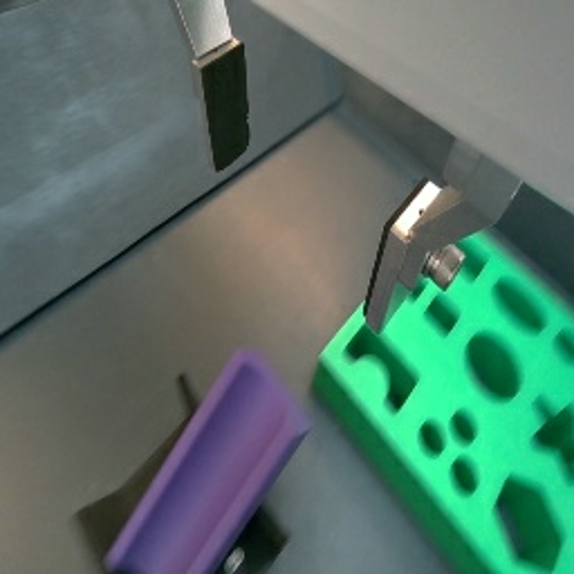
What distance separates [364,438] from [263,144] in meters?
0.323

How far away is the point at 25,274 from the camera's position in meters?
0.347

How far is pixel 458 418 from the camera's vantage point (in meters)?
0.313

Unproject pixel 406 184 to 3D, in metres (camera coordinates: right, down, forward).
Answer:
(0.181, -0.110, 0.500)

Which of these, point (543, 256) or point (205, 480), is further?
point (543, 256)

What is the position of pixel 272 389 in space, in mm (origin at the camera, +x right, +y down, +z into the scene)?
(-6, 52, 237)

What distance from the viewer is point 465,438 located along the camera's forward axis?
31.3cm

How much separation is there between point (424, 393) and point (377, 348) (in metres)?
0.054

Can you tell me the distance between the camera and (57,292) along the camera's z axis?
14.28 inches

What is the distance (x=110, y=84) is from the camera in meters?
0.384

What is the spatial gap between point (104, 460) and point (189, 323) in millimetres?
123

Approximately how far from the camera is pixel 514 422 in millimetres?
307

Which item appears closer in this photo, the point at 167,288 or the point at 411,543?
the point at 411,543

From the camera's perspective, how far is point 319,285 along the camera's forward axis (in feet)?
1.347

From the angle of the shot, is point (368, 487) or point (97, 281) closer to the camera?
point (368, 487)

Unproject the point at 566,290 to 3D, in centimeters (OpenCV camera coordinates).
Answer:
(36.3, 0.3, 44.1)

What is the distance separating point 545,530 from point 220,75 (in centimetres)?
35.3

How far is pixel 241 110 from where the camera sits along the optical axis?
0.506 feet

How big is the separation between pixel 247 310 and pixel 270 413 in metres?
0.163

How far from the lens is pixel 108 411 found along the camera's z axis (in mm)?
325

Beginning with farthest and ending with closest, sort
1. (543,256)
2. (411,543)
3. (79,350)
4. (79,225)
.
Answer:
(543,256) → (79,225) → (79,350) → (411,543)

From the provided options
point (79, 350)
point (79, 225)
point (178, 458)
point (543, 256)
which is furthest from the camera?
point (543, 256)

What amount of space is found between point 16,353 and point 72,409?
0.250 ft
